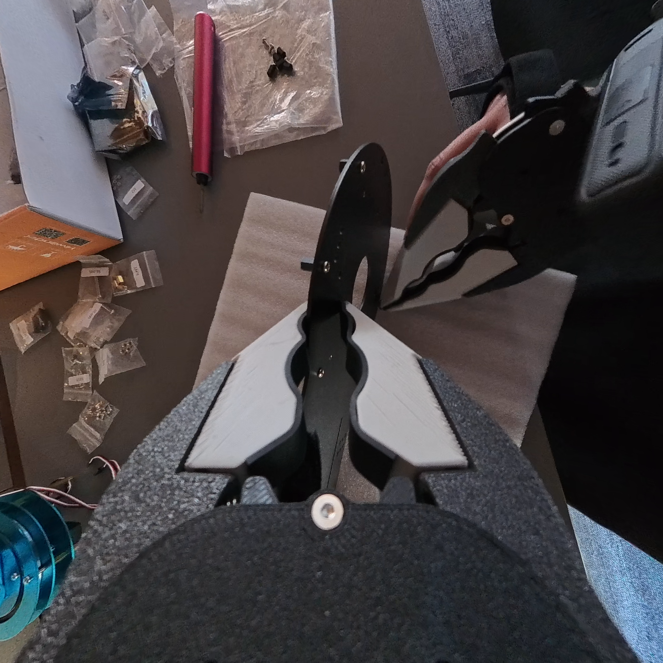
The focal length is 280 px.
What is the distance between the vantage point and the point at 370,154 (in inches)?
5.52

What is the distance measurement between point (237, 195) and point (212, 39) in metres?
0.159

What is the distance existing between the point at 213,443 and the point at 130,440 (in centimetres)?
33.1

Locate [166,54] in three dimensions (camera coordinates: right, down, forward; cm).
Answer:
(-18.0, -30.2, 30.4)

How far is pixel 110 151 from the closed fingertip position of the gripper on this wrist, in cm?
33.2

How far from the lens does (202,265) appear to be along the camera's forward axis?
11.75 inches

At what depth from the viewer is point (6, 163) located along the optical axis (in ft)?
0.959

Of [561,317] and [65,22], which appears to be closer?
[561,317]

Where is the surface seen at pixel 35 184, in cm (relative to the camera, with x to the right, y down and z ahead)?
(-25.4, -12.6, 23.8)

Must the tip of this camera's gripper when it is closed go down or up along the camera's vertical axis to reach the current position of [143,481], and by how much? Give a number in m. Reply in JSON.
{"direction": "down", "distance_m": 0.047}

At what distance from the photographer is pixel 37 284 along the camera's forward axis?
0.339 meters

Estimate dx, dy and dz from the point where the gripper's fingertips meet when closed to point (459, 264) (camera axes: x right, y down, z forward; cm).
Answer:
(8.9, -3.2, 4.0)

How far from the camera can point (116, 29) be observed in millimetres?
304

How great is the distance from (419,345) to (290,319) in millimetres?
171

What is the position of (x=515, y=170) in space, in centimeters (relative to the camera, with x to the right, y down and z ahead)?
(9.6, -8.4, 14.5)

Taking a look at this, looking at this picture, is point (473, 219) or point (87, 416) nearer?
point (473, 219)

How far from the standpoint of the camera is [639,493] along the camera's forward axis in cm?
21.6

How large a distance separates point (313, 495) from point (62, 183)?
353 millimetres

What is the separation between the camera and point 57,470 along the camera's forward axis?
33.4 cm

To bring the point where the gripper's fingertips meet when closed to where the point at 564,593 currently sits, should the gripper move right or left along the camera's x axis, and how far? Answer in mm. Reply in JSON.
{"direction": "right", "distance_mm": 38}

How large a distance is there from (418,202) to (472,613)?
0.221 metres

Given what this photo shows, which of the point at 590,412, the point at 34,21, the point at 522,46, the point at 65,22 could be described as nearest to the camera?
the point at 590,412

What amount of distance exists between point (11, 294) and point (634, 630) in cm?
222.9

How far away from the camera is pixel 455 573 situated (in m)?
0.044

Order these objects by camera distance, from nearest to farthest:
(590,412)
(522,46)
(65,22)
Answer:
1. (590,412)
2. (65,22)
3. (522,46)

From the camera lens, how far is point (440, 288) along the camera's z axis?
20.6cm
